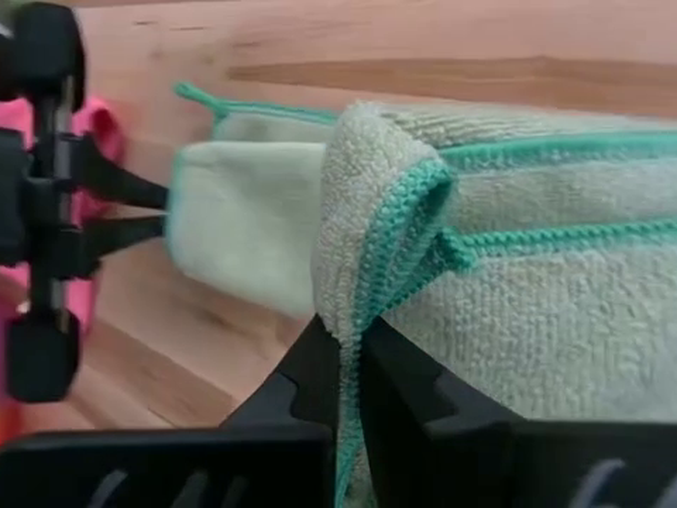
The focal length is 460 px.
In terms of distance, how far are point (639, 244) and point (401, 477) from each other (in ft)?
0.382

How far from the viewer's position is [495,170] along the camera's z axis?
0.139m

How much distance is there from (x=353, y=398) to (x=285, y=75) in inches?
7.68

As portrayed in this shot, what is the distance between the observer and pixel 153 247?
30.1 cm

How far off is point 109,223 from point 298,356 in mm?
183

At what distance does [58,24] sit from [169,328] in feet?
0.602

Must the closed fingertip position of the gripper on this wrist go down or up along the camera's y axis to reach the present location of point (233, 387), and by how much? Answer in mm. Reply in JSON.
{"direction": "down", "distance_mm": 61}

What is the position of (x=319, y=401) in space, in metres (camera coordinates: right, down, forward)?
(-0.003, 0.021, 0.065)

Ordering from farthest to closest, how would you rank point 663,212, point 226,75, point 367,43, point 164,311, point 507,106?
point 164,311, point 226,75, point 367,43, point 507,106, point 663,212

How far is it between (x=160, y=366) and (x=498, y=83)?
0.261 meters

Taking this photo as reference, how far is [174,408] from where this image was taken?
0.970 feet

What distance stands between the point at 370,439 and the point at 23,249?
148 millimetres

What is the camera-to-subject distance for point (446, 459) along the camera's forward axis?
0.168 feet

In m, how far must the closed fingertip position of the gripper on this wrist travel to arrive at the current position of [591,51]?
0.143

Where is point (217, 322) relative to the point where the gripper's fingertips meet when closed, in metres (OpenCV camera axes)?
(-0.076, 0.022, 0.163)

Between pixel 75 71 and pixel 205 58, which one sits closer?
pixel 75 71

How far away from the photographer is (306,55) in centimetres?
23.3

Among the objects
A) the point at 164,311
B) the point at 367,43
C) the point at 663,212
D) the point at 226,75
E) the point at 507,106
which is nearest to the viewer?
the point at 663,212

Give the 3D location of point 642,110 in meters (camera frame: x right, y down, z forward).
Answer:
(0.105, -0.050, 0.166)

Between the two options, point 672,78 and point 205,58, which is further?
point 205,58

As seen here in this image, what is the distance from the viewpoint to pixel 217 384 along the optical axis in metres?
0.274

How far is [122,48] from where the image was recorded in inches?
12.23

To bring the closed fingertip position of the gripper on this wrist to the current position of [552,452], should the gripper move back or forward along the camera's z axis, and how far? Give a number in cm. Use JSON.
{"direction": "back", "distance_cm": 7.3}

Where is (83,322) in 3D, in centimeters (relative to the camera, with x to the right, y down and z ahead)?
(-19.8, 5.3, 34.0)

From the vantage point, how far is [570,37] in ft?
0.576

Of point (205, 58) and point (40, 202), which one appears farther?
point (205, 58)

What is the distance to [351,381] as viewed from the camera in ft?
0.300
